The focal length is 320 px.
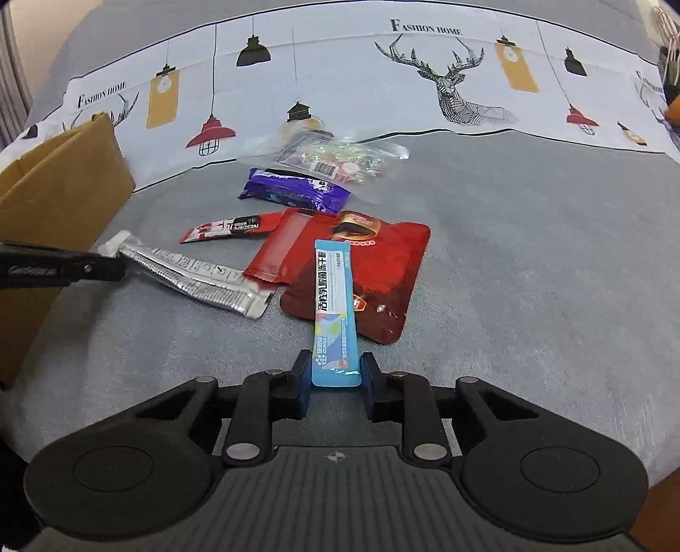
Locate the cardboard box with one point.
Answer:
[55, 204]

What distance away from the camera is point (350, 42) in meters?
0.41

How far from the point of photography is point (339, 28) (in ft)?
1.33

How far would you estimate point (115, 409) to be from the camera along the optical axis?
16.0cm

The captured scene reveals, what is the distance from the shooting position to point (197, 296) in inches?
8.28

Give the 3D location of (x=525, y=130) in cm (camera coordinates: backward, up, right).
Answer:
(-37.6, 23.5, 28.0)

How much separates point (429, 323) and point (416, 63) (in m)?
0.45

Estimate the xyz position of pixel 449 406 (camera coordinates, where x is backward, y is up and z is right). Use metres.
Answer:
(-0.088, -0.037, 0.034)

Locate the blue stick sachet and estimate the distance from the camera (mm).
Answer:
(334, 306), 179 mm

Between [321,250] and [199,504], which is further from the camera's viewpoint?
[321,250]

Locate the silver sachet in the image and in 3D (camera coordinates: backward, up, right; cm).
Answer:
[187, 272], at (-22.0, 1.1, -11.4)

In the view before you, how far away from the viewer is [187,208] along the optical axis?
0.32 m

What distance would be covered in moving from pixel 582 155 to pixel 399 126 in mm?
275

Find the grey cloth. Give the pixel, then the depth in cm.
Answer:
(531, 276), 20.2 cm

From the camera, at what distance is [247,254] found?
24.9cm

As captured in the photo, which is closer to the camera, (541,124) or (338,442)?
(338,442)

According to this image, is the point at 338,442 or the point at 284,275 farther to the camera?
the point at 284,275

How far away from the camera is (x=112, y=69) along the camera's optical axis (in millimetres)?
398

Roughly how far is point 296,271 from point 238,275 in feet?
0.14

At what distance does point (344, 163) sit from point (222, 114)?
0.25 metres

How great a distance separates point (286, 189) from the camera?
28.1cm
